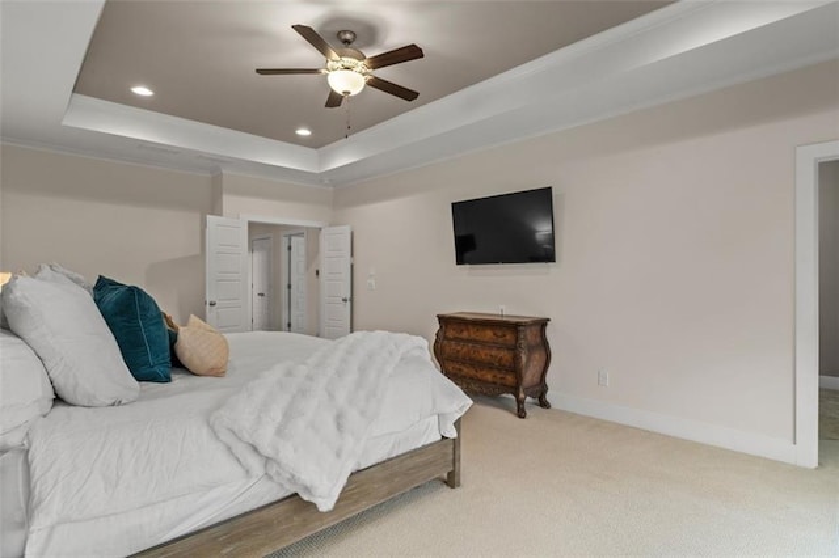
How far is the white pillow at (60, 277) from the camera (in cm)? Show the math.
Opposite edges: (37, 268), (91, 286)
Real span ≈ 27.8 cm
Span in the image = √((91 - 37)² + (286 - 268)²) = 57 px
Focal length ≈ 460 px
Depth = focal length × real span / span in the image = 460 × 27.8 / 57 = 224.4 cm
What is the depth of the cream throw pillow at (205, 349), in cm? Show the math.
Opposite edges: (194, 315), (194, 375)
Real span ≈ 29.6 cm
Span in the image = 375 - 315 = 60 px
Depth = focal length × real span / span in the image = 460 × 29.6 / 60 = 226.9 cm
